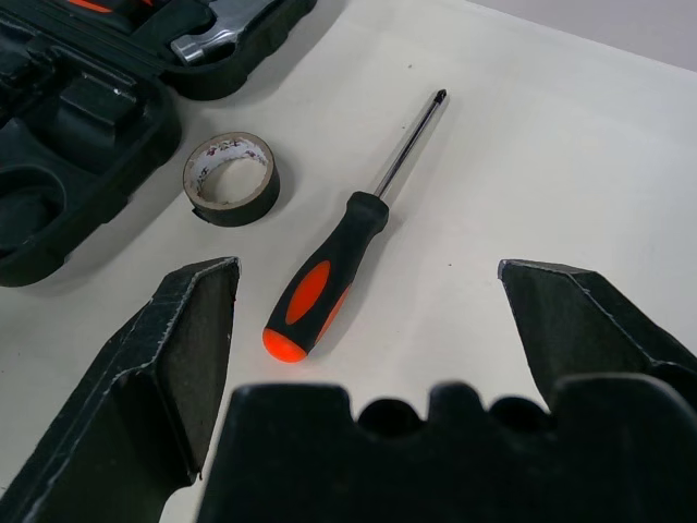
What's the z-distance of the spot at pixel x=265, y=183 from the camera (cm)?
22.4 centimeters
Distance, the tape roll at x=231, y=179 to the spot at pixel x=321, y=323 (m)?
0.101 meters
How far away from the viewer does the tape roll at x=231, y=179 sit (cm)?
24.1 centimeters
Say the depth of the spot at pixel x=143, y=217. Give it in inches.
9.3 inches
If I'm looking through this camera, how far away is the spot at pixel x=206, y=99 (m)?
0.263 meters
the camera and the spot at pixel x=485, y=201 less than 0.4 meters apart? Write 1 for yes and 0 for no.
1
